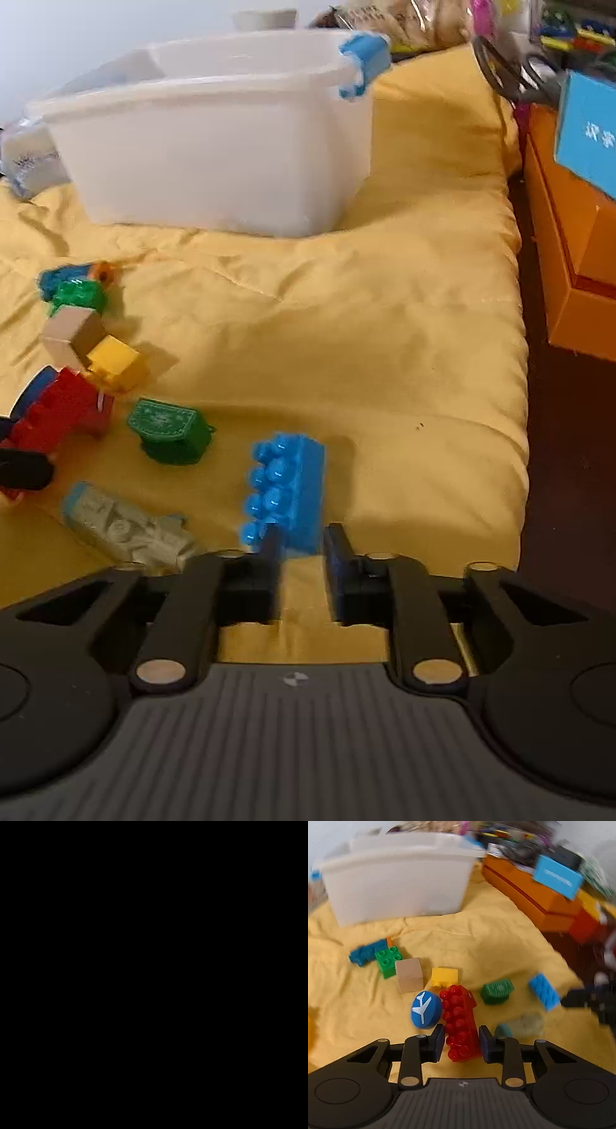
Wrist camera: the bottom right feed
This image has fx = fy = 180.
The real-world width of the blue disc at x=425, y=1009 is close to 2.9 cm.
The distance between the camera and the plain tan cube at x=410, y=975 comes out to 18.9 cm.
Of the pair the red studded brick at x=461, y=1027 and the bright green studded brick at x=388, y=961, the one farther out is the bright green studded brick.
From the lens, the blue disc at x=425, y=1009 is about 16.1 cm away.
